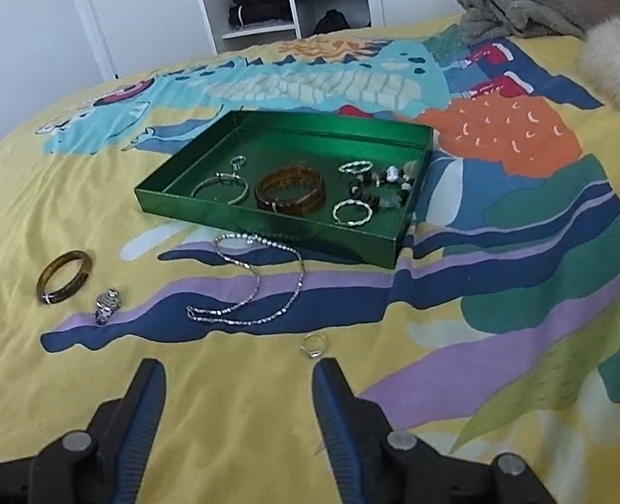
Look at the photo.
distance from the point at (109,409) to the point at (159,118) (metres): 0.71
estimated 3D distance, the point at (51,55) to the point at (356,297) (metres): 2.54
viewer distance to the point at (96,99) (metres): 0.97
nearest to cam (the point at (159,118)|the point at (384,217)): point at (384,217)
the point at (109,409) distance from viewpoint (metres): 0.08
